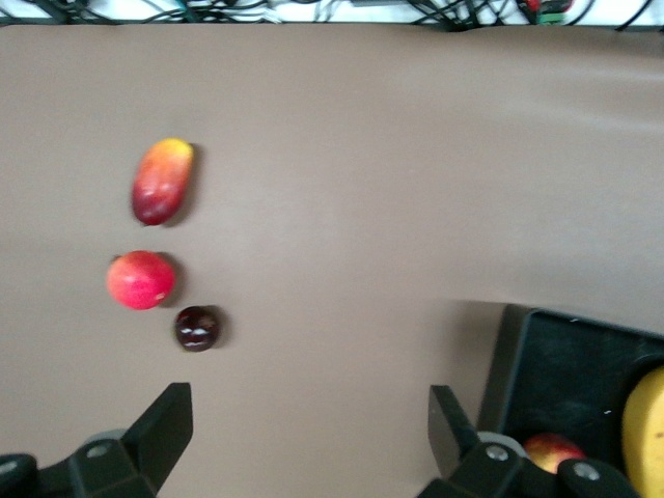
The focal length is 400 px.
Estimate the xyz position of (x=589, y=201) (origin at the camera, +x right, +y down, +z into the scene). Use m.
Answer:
(0.317, -0.064, 0.498)

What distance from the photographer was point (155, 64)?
56.2 cm

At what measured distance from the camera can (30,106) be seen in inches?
23.07

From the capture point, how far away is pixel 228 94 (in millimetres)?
550

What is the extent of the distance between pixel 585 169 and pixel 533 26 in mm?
191

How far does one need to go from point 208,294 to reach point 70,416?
0.946 ft

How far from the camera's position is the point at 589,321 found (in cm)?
44.4

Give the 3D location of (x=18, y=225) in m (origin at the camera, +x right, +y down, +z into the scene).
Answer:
(-0.473, -0.041, 0.594)

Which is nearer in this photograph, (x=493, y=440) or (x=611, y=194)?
(x=493, y=440)

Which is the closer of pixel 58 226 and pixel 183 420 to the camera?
pixel 183 420

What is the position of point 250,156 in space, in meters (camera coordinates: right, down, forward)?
(-0.116, -0.133, 0.548)

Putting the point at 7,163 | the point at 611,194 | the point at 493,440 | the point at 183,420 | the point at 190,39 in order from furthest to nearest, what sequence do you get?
the point at 7,163
the point at 190,39
the point at 611,194
the point at 183,420
the point at 493,440

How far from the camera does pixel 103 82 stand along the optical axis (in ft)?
1.88

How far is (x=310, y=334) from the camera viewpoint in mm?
544

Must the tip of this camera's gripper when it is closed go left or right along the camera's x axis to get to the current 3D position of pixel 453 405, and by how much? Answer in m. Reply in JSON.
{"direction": "right", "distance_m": 0.049}

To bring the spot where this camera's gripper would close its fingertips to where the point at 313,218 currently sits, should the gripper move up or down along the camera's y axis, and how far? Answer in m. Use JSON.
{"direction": "up", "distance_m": 0.109}

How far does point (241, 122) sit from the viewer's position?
1.801 feet

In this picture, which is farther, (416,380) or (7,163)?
(7,163)

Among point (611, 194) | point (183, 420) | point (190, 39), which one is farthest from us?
point (190, 39)

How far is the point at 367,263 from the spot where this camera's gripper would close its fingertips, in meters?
0.38

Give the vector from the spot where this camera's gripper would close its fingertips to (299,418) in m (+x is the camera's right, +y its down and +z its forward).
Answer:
(-0.039, 0.164, 0.386)

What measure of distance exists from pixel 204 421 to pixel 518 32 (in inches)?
26.26

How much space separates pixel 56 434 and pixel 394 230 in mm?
584

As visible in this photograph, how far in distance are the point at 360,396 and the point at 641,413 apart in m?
0.33

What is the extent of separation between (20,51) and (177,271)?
1.315ft

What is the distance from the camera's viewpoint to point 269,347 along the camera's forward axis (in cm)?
55.2

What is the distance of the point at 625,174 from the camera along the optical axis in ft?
1.61
